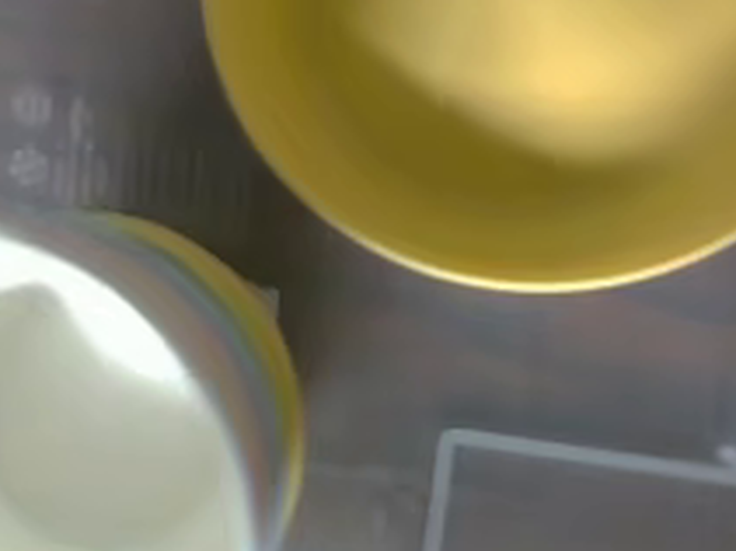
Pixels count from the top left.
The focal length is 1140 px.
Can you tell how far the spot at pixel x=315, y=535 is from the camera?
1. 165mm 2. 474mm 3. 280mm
3.
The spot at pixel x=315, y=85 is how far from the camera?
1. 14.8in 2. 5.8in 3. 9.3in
3.
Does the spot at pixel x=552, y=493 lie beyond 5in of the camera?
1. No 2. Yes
2.
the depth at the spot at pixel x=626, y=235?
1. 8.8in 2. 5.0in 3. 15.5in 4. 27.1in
1.
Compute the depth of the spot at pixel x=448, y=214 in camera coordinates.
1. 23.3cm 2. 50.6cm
1.
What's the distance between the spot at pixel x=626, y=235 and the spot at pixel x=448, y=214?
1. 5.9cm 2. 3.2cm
2.
